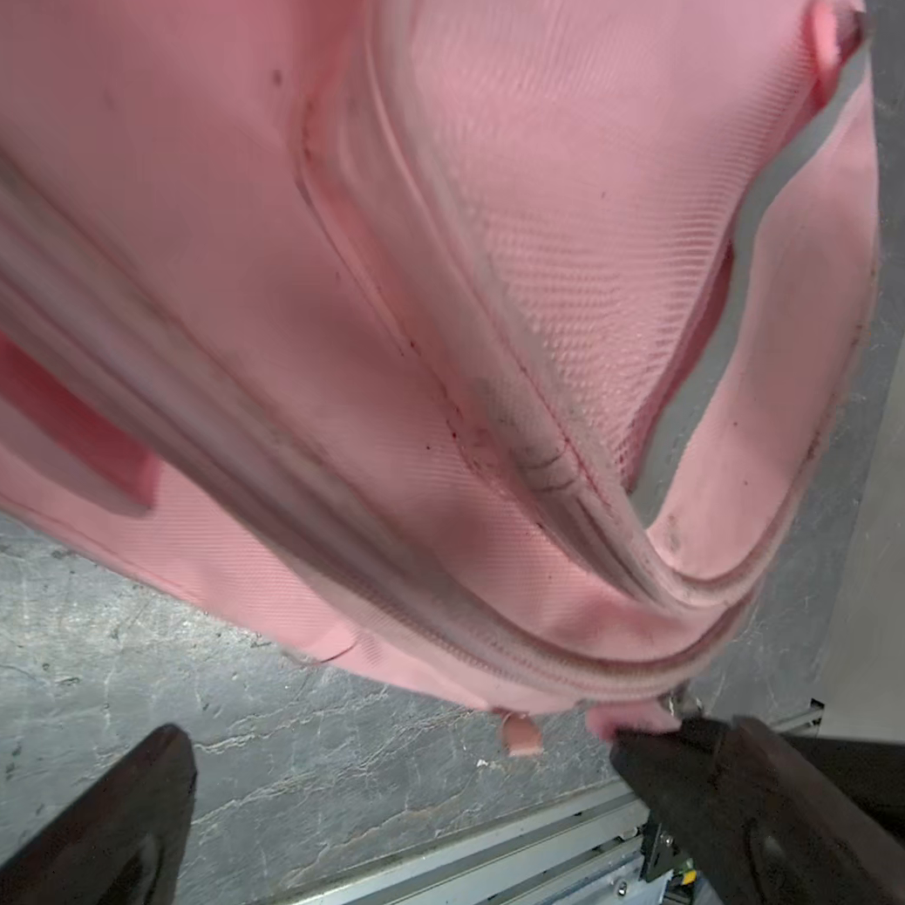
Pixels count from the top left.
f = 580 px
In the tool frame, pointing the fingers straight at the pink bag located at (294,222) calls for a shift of 1 inch left and 3 inches up.
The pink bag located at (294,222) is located 3 inches from the end effector's fingertips.
